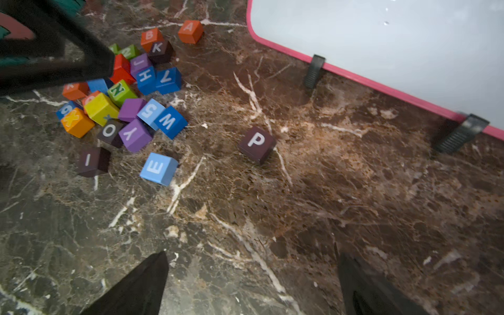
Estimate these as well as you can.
As for the whiteboard and the dark maroon block at (160, 54), the farther away is the dark maroon block.
The blue block at (160, 167) has a depth from the camera of 20.0 cm.
For the dark maroon block at (160, 54), the width is 4.0 cm.
The blue block at (160, 167) is roughly 3.4 cm across.
The actual distance between the blue block at (160, 167) and the whiteboard at (422, 49) is close to 27.0 cm.
